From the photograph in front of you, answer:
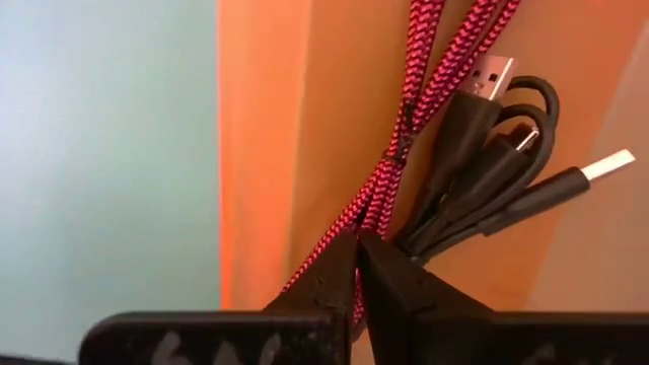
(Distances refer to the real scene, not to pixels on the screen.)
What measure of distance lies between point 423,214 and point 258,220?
0.063 metres

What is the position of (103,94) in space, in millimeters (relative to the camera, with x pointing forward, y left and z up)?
(119, 82, 33)

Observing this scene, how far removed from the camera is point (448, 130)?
11.2cm

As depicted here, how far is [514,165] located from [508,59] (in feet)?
0.109

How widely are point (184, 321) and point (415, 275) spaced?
0.169 feet

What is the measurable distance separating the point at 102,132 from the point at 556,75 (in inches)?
6.82

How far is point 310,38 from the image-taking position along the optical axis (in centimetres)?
10.6

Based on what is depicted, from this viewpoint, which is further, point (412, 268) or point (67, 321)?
point (67, 321)

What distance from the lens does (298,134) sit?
0.116 m

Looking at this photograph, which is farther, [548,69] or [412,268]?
[548,69]

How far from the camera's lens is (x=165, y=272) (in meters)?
0.144

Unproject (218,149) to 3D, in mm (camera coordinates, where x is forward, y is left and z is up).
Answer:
(131, 43, 14)

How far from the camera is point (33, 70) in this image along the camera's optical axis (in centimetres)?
11.3

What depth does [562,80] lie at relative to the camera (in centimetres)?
12.5

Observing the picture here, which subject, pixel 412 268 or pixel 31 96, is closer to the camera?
pixel 412 268

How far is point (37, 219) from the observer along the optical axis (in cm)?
12.8

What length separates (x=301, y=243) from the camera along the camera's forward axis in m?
0.129
